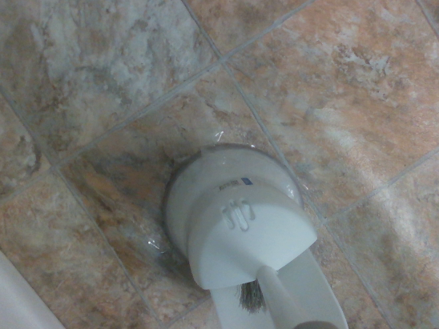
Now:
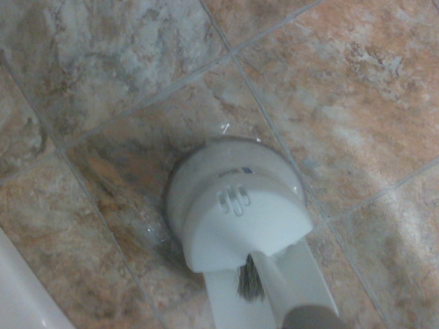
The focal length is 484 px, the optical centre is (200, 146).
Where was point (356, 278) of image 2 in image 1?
[356, 275]
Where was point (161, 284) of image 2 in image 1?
[164, 295]
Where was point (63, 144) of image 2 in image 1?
[58, 161]
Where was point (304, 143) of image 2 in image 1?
[297, 146]
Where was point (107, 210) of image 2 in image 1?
[106, 225]
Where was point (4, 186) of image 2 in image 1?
[0, 208]
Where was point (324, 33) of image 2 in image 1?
[311, 36]
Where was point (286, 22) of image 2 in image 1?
[274, 27]
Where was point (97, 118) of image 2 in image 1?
[91, 133]
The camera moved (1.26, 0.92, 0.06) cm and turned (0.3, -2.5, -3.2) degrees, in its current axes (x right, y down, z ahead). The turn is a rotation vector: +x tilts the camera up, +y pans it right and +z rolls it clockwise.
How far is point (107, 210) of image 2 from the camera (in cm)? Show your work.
Same point in image 1: (106, 225)
Lens distortion: small
Without the rotation = (106, 225) rotated by (-0.3, 2.5, 3.2) degrees = (123, 222)
Parallax in x = 123 - 107 = 16 px
Pixels from centre = 123 - 200 = -77 px
Depth = (focal length * move right - pixels from centre * move ahead) / parallax = (484 * 1.26 - (-77) * 0.06) / 16 = (609.84 - (-4.62)) / 16 = 614.46 / 16 = 38.4 cm
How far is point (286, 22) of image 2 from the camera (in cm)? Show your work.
Same point in image 1: (274, 27)
Lens distortion: small
Without the rotation = (274, 27) rotated by (-0.3, 2.5, 3.2) degrees = (302, 34)
Parallax in x = 302 - 286 = 16 px
Pixels from centre = 302 - 200 = 102 px
Depth = (focal length * move right - pixels from centre * move ahead) / parallax = (484 * 1.26 - 102 * 0.06) / 16 = (609.84 - 6.12) / 16 = 603.72 / 16 = 37.7 cm
